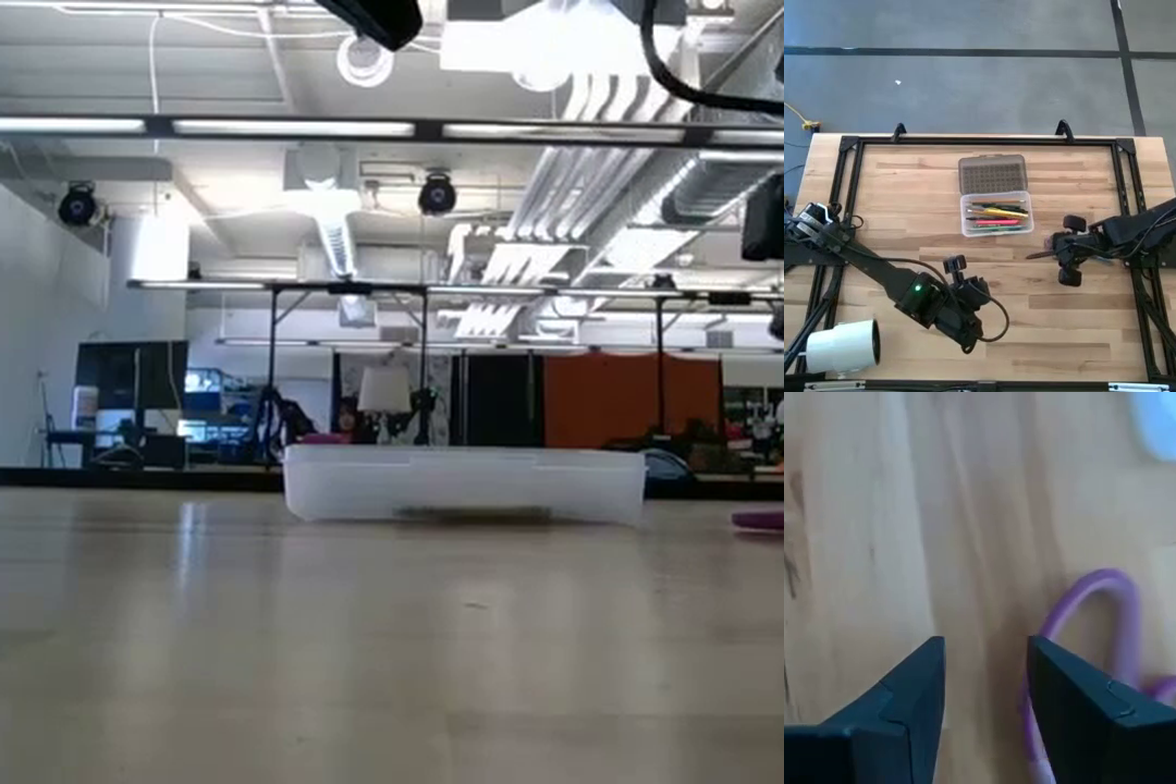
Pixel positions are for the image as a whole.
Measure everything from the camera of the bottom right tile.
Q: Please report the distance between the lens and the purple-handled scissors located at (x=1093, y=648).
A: around 0.137m
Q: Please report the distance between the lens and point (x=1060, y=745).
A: around 0.080m
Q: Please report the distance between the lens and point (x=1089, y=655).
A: around 0.136m
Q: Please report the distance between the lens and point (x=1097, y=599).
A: around 0.139m
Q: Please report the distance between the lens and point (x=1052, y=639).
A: around 0.135m
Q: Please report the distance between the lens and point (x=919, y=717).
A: around 0.066m
